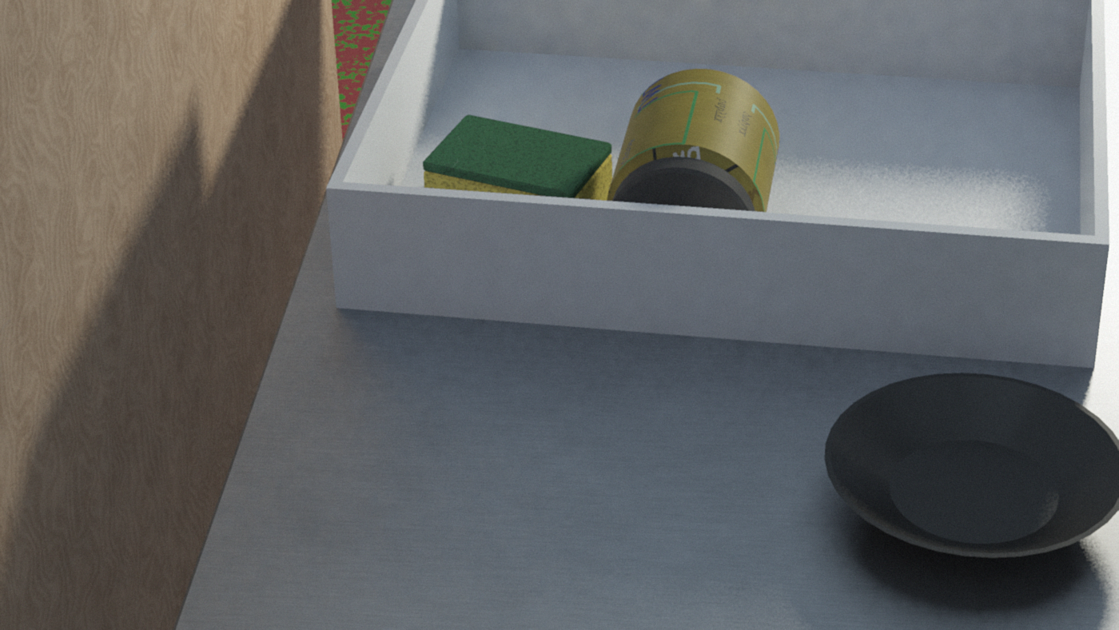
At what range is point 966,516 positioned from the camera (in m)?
1.17

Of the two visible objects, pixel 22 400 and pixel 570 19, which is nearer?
pixel 22 400

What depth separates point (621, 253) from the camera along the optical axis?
1280 millimetres

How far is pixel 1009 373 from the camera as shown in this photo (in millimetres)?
1267

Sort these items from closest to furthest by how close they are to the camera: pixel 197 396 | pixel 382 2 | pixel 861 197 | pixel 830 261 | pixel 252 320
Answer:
pixel 830 261, pixel 861 197, pixel 197 396, pixel 252 320, pixel 382 2

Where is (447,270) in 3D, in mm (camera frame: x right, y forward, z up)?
(-59, 1304, 23)

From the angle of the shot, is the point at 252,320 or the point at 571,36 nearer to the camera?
the point at 571,36

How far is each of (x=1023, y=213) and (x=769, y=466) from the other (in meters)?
0.27

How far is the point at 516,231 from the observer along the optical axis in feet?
4.21

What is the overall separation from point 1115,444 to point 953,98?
1.228 ft

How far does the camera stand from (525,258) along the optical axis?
1.29 meters

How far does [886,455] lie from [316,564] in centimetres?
28.0

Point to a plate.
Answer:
[975,464]

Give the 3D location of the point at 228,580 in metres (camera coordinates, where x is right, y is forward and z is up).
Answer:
(-0.153, 1.144, -0.123)

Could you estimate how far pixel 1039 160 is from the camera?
56.59 inches

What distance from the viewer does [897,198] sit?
1.41 m

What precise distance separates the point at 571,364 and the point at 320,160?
0.65 meters

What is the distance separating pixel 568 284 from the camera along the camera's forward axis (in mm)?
1296
